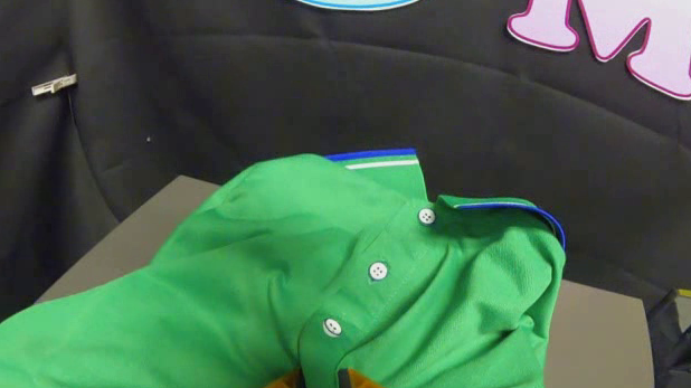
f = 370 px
Depth reading at point 533,173? Round it. around 63cm
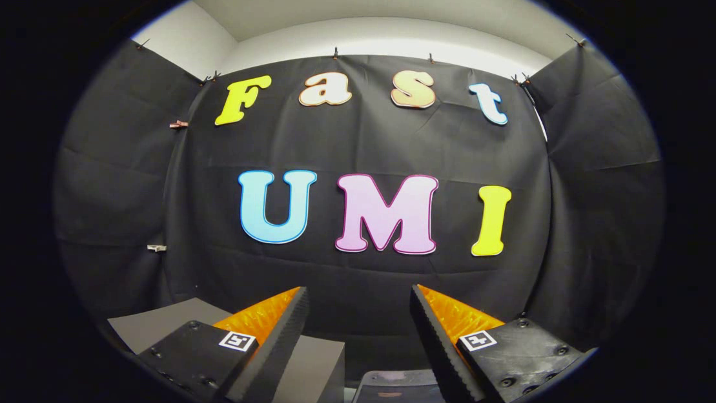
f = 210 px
Depth reading at point 467,215? Round it. around 73cm
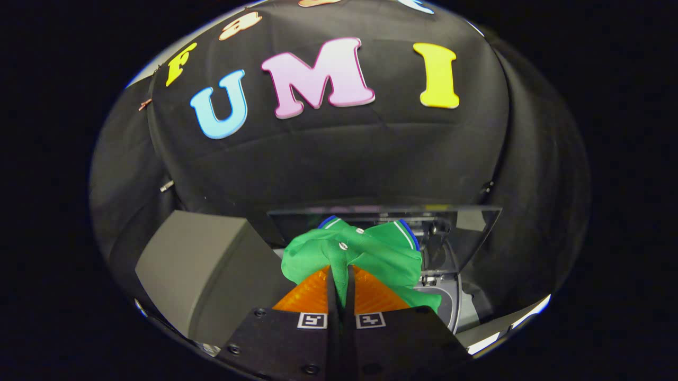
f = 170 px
Depth reading at point 457,160? Round it. around 60cm
